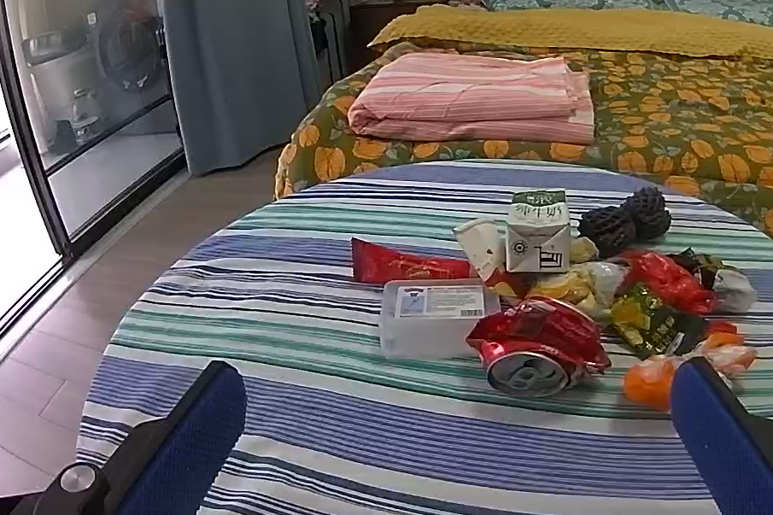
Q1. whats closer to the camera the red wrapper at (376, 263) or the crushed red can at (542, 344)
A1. The crushed red can.

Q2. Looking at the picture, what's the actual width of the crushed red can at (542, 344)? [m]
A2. Roughly 0.080 meters.

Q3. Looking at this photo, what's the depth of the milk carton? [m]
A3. Roughly 0.394 meters.

